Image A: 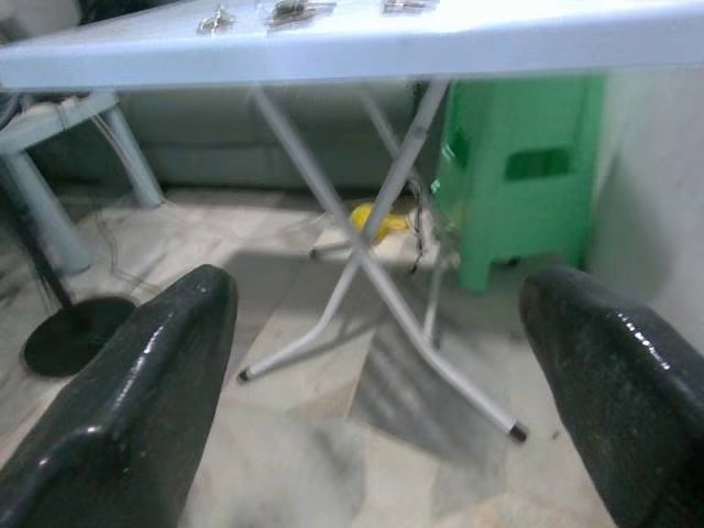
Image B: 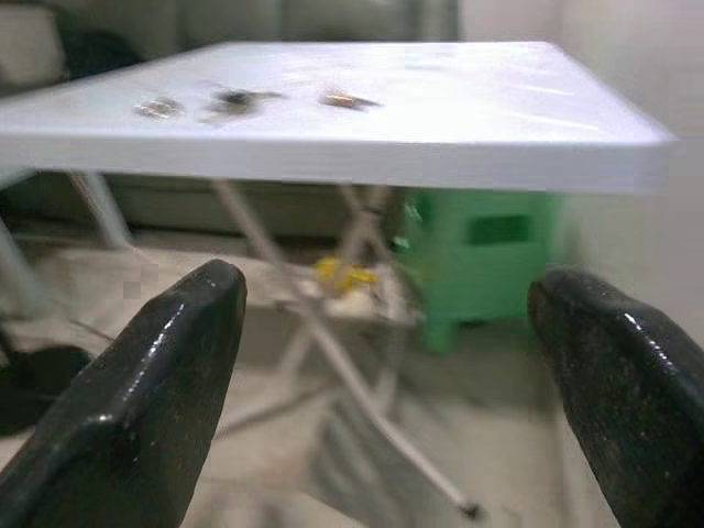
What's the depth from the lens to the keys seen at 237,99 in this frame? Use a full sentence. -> The distance between the lens and the keys seen at 237,99 is 21.3 inches.
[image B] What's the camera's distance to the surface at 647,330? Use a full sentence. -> From the look of it, the surface at 647,330 is 2.7 inches from the camera.
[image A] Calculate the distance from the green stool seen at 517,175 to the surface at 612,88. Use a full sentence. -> The real-world distance between the green stool seen at 517,175 and the surface at 612,88 is approximately 10.0 inches.
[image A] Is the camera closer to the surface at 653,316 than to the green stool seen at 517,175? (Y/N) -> Y
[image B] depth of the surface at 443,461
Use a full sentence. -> The distance from the camera to the surface at 443,461 is 35.7 inches.
